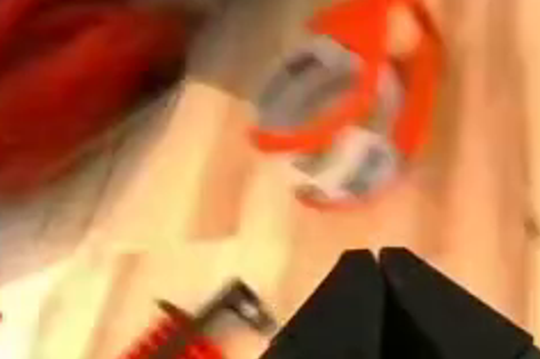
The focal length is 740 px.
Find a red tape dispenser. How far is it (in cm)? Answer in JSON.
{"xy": [369, 133], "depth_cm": 37.8}
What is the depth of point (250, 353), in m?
0.380
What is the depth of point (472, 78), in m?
0.427
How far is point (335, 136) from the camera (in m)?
0.369
